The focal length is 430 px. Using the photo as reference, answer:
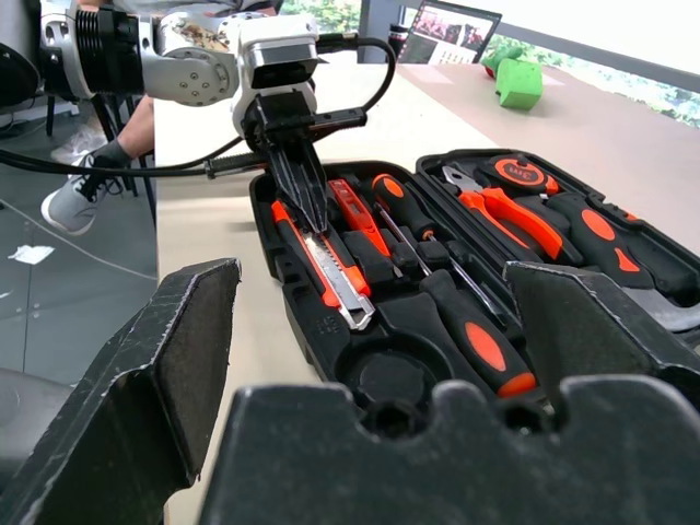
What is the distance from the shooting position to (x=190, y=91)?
13.10 inches

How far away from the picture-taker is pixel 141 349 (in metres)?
0.060

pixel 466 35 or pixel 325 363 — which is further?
pixel 466 35

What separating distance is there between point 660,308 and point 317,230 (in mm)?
222

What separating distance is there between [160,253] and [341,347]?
15.0 cm

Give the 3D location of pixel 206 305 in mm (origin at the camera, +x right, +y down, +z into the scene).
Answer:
(-25, 8, 78)

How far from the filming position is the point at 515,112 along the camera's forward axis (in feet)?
2.057

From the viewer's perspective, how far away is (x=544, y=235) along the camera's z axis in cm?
31.4

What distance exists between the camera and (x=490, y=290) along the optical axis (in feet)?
0.898

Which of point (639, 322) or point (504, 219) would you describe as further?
point (504, 219)

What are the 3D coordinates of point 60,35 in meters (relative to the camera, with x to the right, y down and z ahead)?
(-0.188, -0.147, 0.283)

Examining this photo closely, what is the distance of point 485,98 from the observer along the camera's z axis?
662mm

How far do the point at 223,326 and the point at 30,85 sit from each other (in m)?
0.299

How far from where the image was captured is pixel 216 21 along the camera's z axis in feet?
1.053

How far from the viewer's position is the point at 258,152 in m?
0.321

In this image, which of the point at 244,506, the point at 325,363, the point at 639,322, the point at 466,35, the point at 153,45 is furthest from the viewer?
the point at 466,35

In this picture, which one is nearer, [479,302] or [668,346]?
[668,346]

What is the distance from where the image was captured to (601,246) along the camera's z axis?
1.006 ft

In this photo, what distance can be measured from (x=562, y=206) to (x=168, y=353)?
1.169ft

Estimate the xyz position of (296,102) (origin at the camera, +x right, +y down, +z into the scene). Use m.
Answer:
(-0.032, -0.106, 0.292)

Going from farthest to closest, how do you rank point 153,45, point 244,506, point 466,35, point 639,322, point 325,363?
point 466,35 > point 153,45 > point 325,363 > point 639,322 > point 244,506

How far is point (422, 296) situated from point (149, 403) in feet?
0.698

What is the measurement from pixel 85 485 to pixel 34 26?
33.7 centimetres
